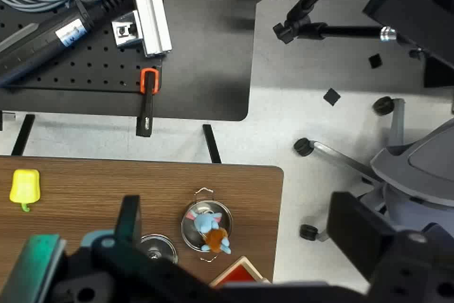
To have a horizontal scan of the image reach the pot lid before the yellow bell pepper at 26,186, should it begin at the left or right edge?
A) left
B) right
B
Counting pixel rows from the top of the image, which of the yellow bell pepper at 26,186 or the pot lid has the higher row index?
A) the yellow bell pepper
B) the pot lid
B
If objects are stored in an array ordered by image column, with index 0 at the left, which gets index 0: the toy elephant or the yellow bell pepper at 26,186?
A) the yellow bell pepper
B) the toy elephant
A
